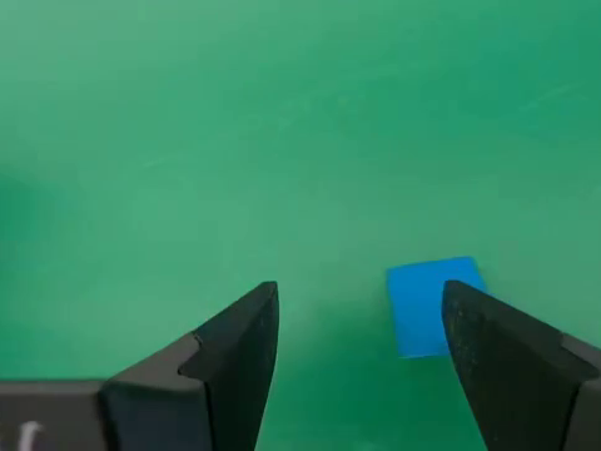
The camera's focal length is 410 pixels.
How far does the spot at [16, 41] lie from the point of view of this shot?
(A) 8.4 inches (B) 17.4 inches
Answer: A
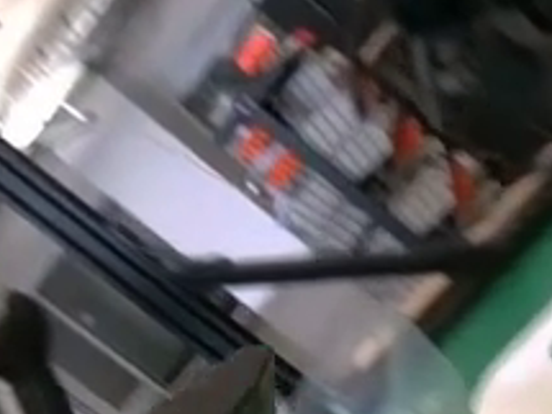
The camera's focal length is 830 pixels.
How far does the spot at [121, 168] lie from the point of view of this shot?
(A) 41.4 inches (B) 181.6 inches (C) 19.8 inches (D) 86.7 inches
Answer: B
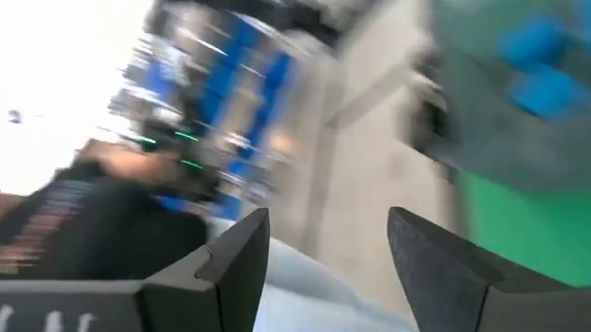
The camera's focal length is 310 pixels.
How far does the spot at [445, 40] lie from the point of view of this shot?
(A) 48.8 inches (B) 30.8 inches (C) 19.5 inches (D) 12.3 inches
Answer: D
